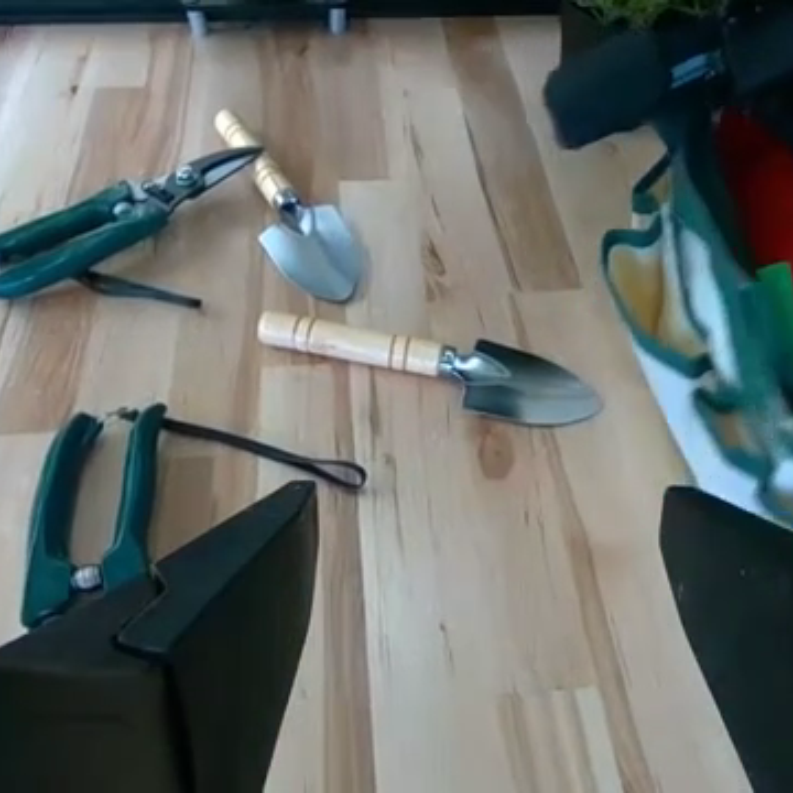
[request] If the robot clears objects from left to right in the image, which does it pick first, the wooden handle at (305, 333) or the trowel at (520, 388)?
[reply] the wooden handle
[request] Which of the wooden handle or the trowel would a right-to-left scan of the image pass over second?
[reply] the wooden handle
